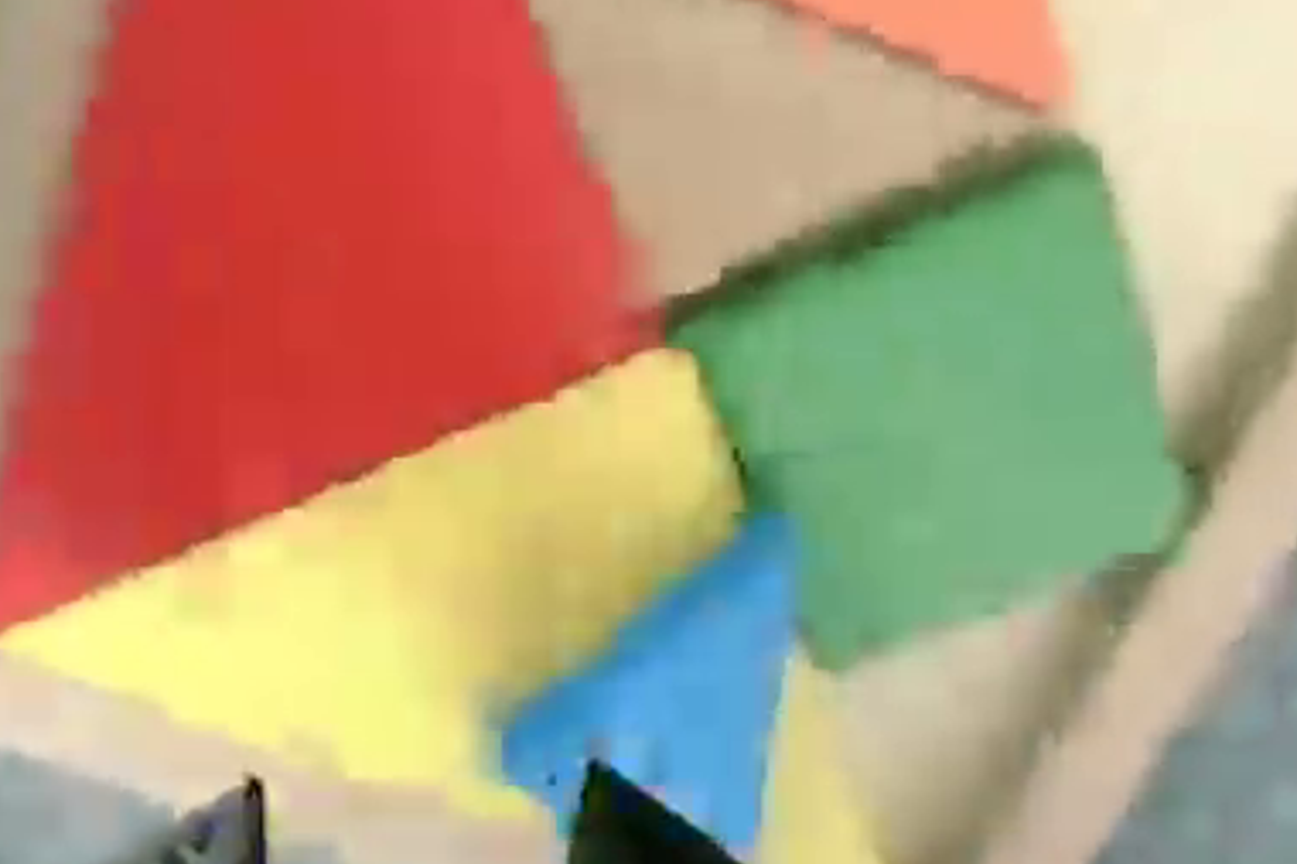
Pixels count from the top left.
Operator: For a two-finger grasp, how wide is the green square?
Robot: 3.5 centimetres
